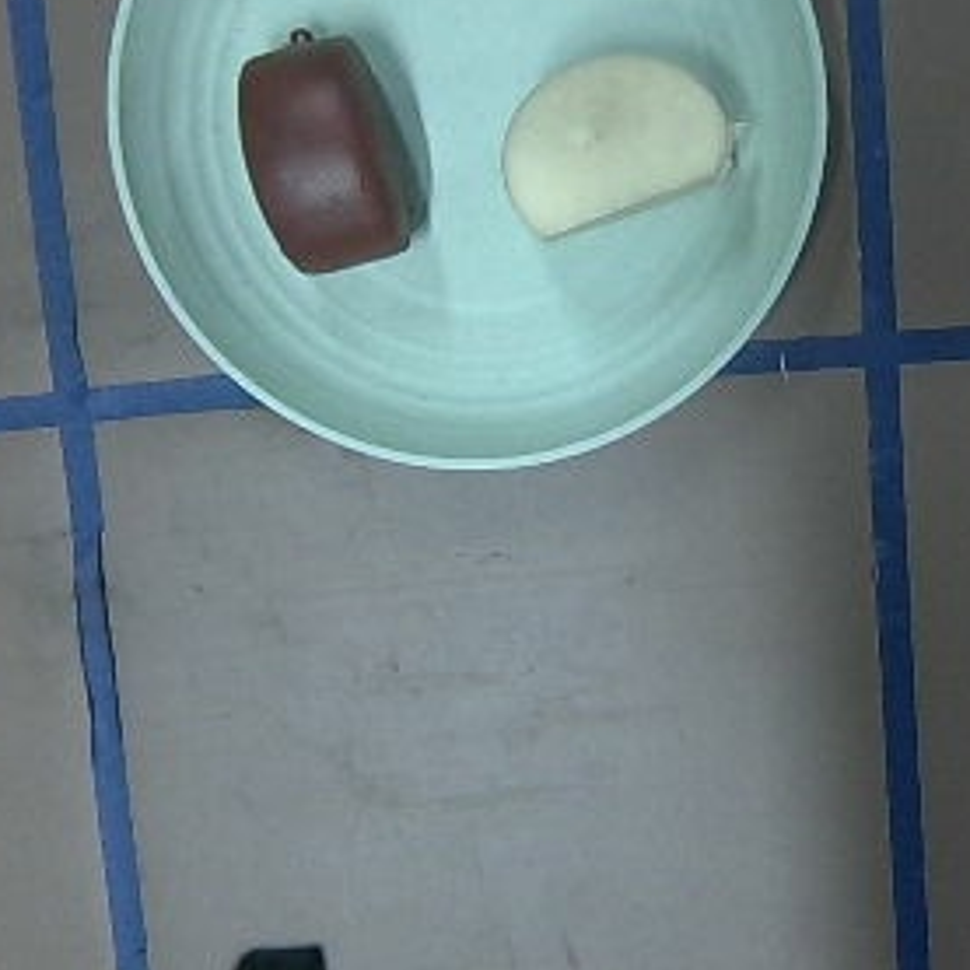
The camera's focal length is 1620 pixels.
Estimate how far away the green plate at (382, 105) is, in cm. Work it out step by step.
Actual span ≈ 20.0 cm
Endpoints: (110, 105), (824, 105)
Span in the image = 824 - 110 = 714 px
Depth = focal length * actual span / span in the image = 1620 * 20.0 / 714 = 45.4 cm
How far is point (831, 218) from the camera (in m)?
0.478
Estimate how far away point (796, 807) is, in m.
0.498
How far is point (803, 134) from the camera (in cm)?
45.5
